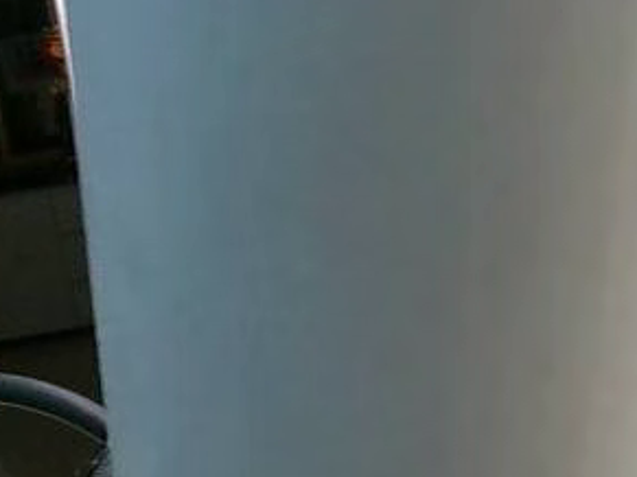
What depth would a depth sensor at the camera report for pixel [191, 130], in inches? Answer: Around 1.9 in.
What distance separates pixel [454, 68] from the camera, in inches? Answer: Around 1.7 in.
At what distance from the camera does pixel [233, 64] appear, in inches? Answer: Around 1.8 in.
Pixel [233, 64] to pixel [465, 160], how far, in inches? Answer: Around 0.5 in.
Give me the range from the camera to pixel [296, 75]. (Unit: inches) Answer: Around 1.7 in.
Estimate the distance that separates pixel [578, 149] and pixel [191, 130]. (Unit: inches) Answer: Around 0.8 in.
